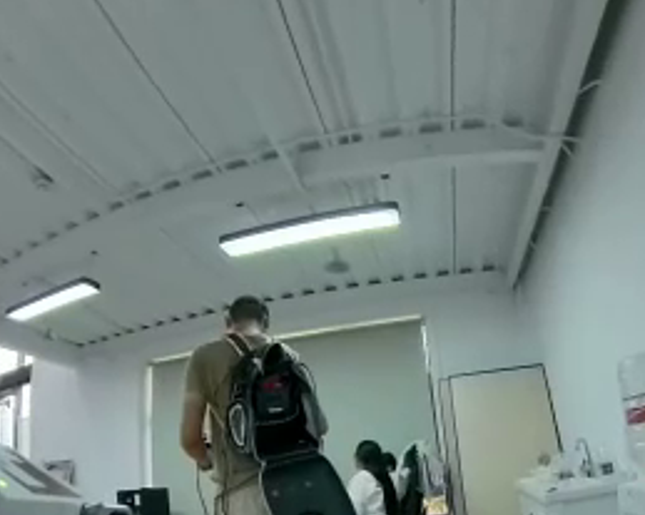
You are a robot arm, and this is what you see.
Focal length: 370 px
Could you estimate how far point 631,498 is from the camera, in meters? 0.78
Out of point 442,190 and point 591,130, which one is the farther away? point 442,190
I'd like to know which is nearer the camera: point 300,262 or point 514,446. point 514,446
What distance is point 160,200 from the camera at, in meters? 2.89
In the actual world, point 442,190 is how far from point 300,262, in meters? 1.59
